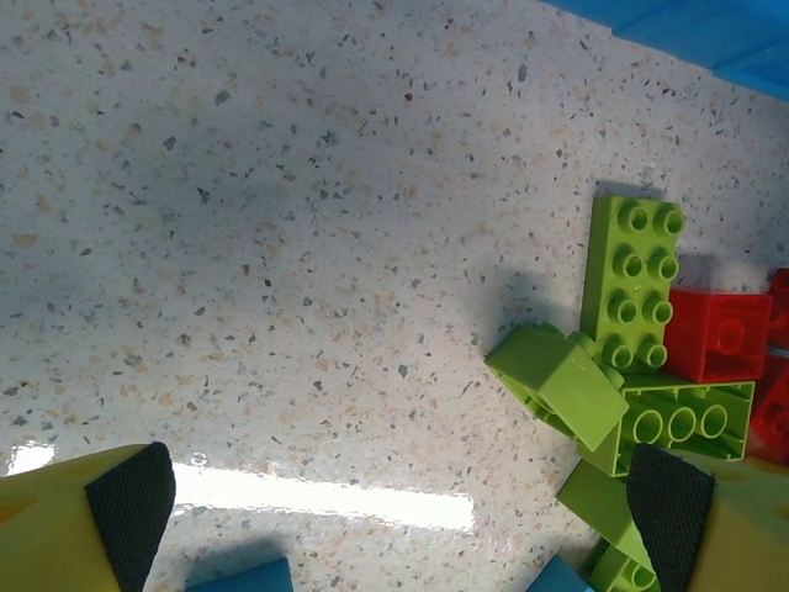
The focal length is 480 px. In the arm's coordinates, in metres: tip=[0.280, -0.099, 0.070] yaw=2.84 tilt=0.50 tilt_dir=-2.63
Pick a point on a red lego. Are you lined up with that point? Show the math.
Red lego: pixel (716, 332)
Going straight down, the gripper lands at: (333, 383)
Offset right in the image ≈ 0.135 m
Offset up in the image ≈ 0.013 m
Image right, in the arm's axes = (cos(yaw), sin(yaw)) = (cos(2.84), sin(2.84)) = (-0.955, 0.297)
Image up, in the arm's axes = (-sin(yaw), cos(yaw)) = (-0.297, -0.955)
Move = offset right · image right + offset up · image up = 0.135 · (-0.955, 0.297) + 0.013 · (-0.297, -0.955) = (-0.133, 0.028) m
Target = tip + move = (0.280, -0.099) + (-0.133, 0.028) = (0.147, -0.071) m
Length of the move = √((-0.133)² + 0.028²) = 0.136 m
Lined up (within 0.02 m)? 0.136 ≥ 0.02, so no
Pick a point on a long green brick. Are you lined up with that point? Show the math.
Long green brick: pixel (674, 413)
Going straight down, the gripper lands at: (333, 383)
Offset right in the image ≈ 0.118 m
Offset up in the image ≈ -0.017 m
Image right, in the arm's axes = (cos(yaw), sin(yaw)) = (cos(2.84), sin(2.84)) = (-0.955, 0.297)
Image up, in the arm's axes = (-sin(yaw), cos(yaw)) = (-0.297, -0.955)
Move = offset right · image right + offset up · image up = 0.118 · (-0.955, 0.297) + (-0.017) · (-0.297, -0.955) = (-0.108, 0.051) m
Target = tip + move = (0.280, -0.099) + (-0.108, 0.051) = (0.172, -0.048) m
Length of the move = √((-0.108)² + 0.051²) = 0.119 m
Lined up (within 0.02 m)? 0.119 ≥ 0.02, so no
